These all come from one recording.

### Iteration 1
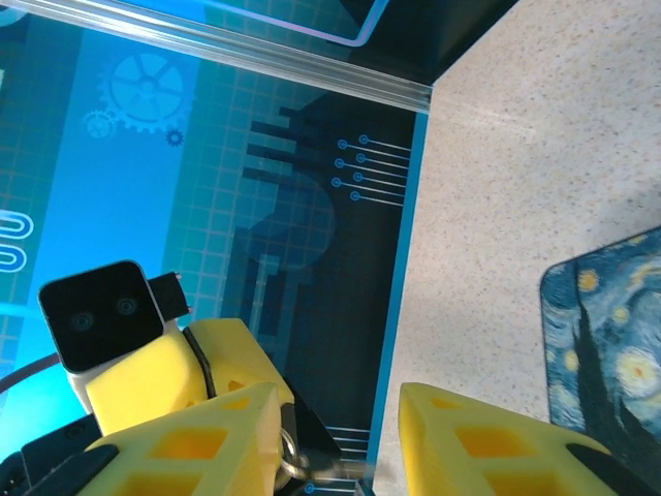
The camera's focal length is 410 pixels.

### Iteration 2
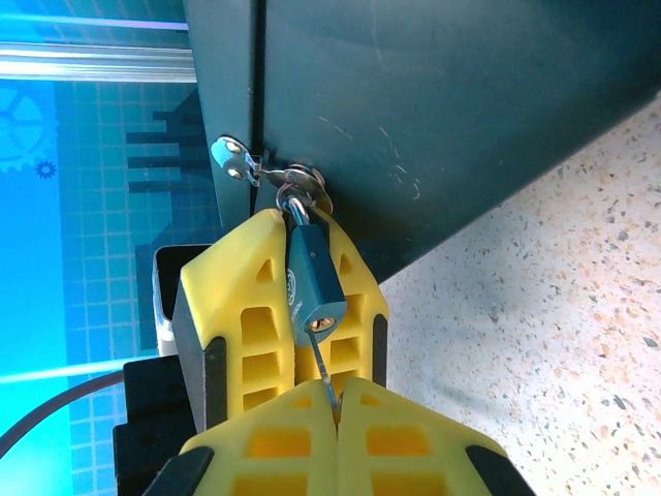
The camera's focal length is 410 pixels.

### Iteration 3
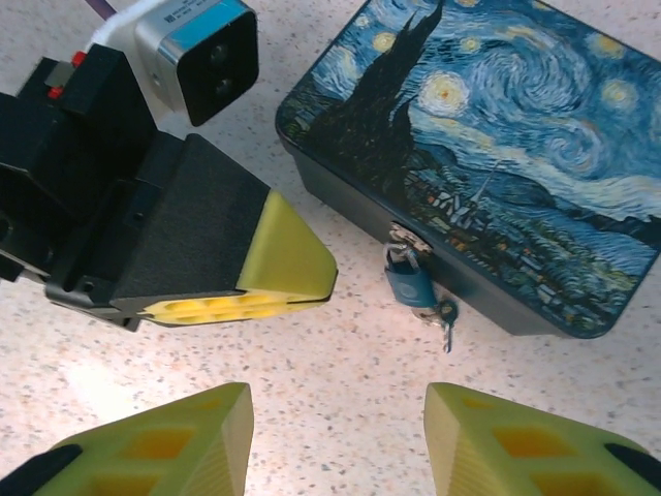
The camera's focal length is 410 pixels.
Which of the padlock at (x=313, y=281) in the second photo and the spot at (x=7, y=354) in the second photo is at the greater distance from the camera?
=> Farther: the spot at (x=7, y=354) in the second photo
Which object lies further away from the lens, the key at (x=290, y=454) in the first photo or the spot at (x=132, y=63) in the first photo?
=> My answer is the spot at (x=132, y=63) in the first photo.
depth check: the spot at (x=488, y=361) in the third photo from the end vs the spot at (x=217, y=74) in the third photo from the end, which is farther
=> The spot at (x=217, y=74) in the third photo from the end lies farther out.
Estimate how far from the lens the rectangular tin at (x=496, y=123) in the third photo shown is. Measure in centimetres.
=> Close to 18.1 cm.
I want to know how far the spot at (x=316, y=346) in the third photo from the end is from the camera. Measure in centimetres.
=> The depth is 73.7 cm.
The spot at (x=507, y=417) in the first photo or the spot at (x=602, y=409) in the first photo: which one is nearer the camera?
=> The closer one is the spot at (x=507, y=417) in the first photo.
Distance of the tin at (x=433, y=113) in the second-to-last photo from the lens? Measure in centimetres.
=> Looks like 7.4 cm.
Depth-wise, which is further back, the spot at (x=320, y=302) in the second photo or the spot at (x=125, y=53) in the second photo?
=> The spot at (x=125, y=53) in the second photo.
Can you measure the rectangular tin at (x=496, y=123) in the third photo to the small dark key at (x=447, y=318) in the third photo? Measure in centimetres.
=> The distance is about 11.2 cm.
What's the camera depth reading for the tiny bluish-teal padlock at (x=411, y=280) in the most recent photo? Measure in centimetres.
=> About 21.7 cm.
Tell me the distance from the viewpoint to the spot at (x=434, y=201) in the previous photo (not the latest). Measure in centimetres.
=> Roughly 9.4 cm from the viewpoint.
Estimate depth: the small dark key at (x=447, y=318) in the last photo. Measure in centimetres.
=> Around 23.6 cm.
